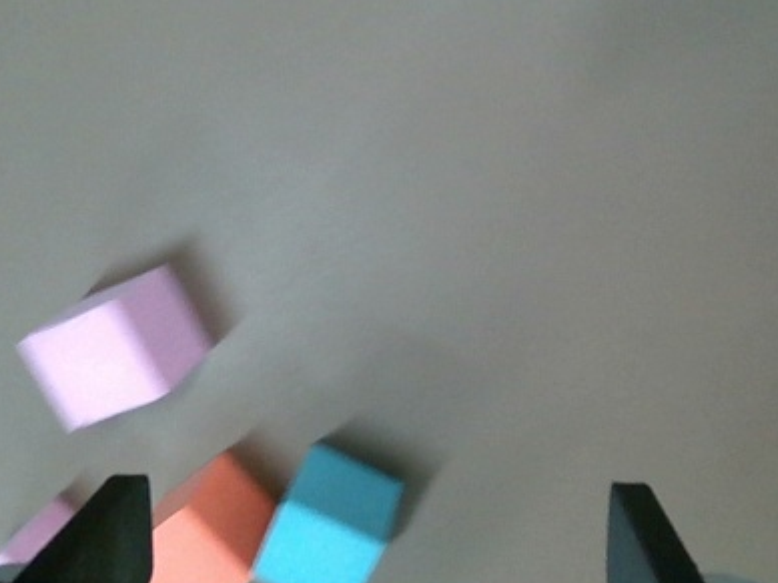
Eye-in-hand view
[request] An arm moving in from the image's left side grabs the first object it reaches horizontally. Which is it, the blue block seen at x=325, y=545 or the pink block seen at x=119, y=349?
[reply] the pink block
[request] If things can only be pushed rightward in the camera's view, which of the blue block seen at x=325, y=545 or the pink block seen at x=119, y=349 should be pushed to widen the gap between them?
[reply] the blue block
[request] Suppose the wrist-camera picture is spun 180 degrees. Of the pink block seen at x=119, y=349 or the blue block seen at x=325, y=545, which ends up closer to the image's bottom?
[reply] the pink block
